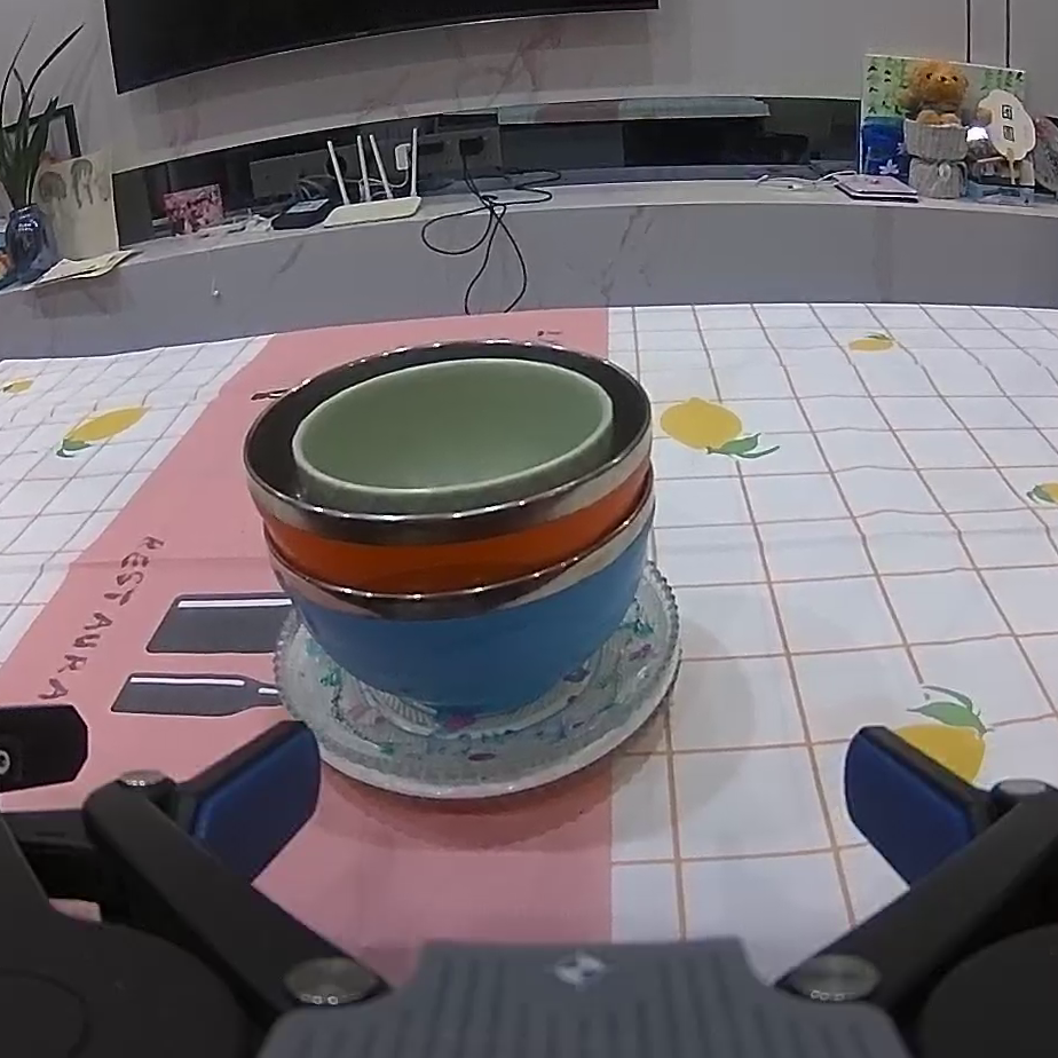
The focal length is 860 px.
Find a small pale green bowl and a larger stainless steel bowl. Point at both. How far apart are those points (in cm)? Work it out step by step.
Small pale green bowl: at (481, 432), depth ≈ 27.8 cm
Larger stainless steel bowl: at (270, 436), depth ≈ 25.3 cm
Difference in the image plane ≈ 6.4 cm
Depth difference = 27.8 − 25.3 = 2.5 cm
Straight-line distance = √(difference in the image plane² + depth difference²) = √(6.4² + 2.5²) = 6.9 cm
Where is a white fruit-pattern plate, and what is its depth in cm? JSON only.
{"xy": [399, 747], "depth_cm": 26.5}
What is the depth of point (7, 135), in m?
1.572
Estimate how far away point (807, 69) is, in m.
1.585
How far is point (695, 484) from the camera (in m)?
0.438
